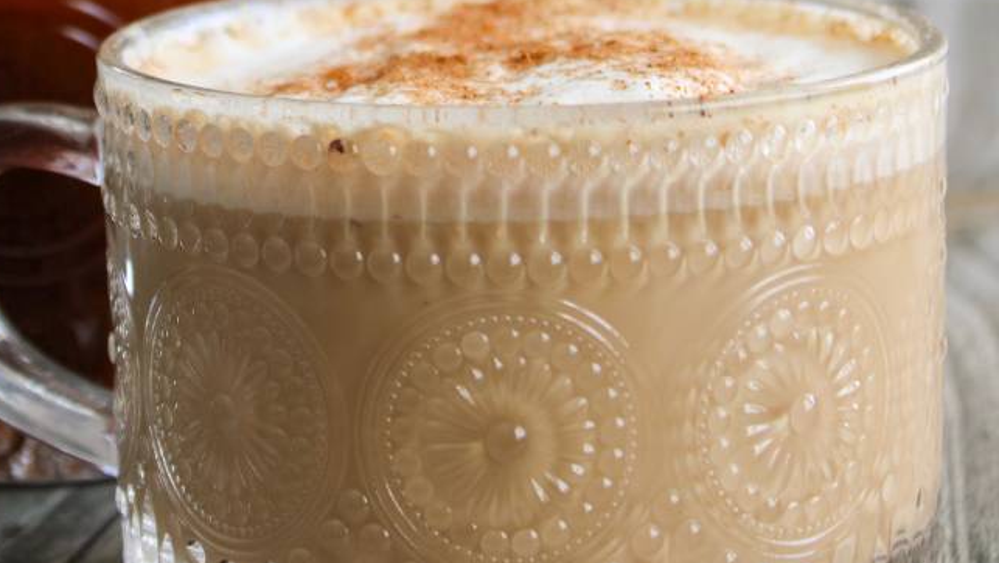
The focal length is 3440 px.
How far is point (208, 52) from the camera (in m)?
0.476
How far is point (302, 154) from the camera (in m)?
0.426
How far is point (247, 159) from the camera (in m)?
0.429
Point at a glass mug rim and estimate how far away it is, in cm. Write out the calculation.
Location: (515, 109)
Opposite edges: (98, 66), (940, 50)
Apparent span = sqrt((940 - 98)^2 + (66 - 50)^2) = 842 px
Actual span: about 10.8 cm
Distance from the camera = focal length * actual span / apparent span = 3440 * 10.8 / 842 = 44.1 cm
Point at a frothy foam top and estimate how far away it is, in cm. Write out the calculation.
Location: (524, 44)
Opposite edges: (128, 50), (915, 39)
Apparent span = sqrt((915 - 128)^2 + (50 - 39)^2) = 787 px
Actual span: about 10.8 cm
Distance from the camera = focal length * actual span / apparent span = 3440 * 10.8 / 787 = 47.2 cm
